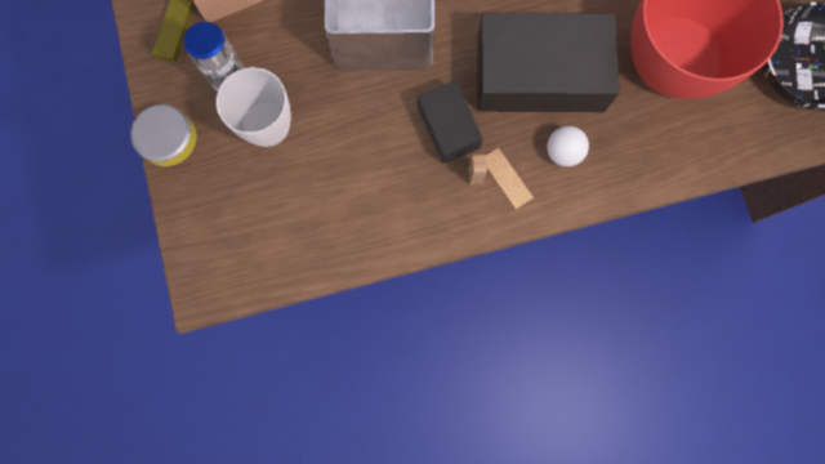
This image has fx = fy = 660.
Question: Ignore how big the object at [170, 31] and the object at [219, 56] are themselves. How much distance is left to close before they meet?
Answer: 6.2 centimeters

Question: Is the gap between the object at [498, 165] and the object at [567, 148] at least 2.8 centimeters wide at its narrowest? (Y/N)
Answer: Y

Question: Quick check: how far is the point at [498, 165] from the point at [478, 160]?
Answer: 7.0 centimeters

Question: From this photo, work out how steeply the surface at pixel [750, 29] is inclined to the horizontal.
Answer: 79°

